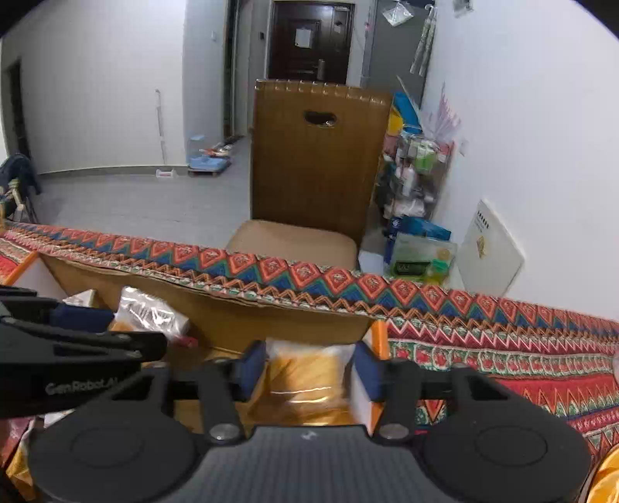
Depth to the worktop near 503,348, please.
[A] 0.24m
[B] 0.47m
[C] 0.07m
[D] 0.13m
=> [A] 0.24m
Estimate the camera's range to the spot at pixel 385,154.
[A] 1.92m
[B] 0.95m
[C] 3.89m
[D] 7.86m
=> [A] 1.92m
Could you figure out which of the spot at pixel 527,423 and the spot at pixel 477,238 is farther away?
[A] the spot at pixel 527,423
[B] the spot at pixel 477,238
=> [B] the spot at pixel 477,238
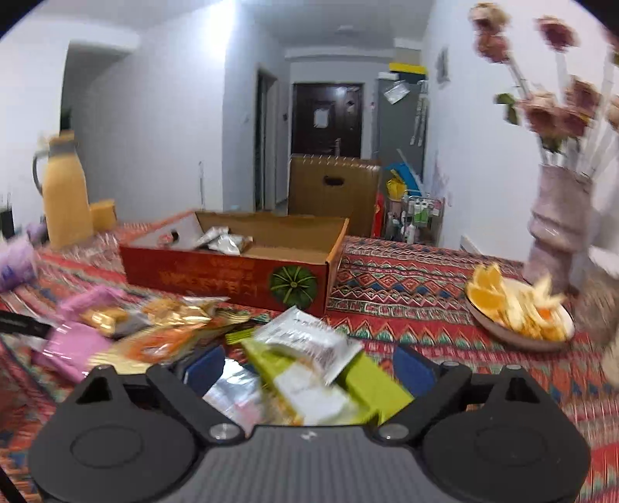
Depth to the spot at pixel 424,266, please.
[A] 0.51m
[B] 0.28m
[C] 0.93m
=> [A] 0.51m
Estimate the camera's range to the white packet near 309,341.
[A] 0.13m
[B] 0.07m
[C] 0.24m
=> [C] 0.24m
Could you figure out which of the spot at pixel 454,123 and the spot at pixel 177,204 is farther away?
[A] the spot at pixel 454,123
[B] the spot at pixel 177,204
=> [B] the spot at pixel 177,204
